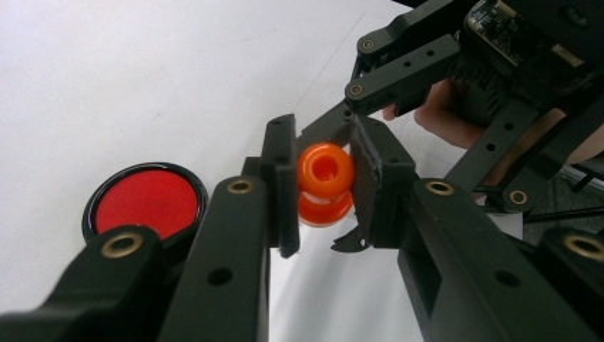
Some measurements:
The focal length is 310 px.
[request] is the spot at 107,44 more distant from the lens than the spot at 335,317
[reply] yep
[request] please estimate depth for the spot at 319,109
Reply in plain English.
[reply] 10.7 inches, roughly.
[request] Estimate how far from the lens the spot at 235,73 is. Reply in plain English.
[reply] 11.1 inches.
[request] is the spot at 299,39 closer than 23 inches to the camera
[reply] yep
[request] How far would I have to move to get from the spot at 299,39 to the spot at 235,73 in a straight line? Reply in plain English.
[reply] Close to 3.6 inches.
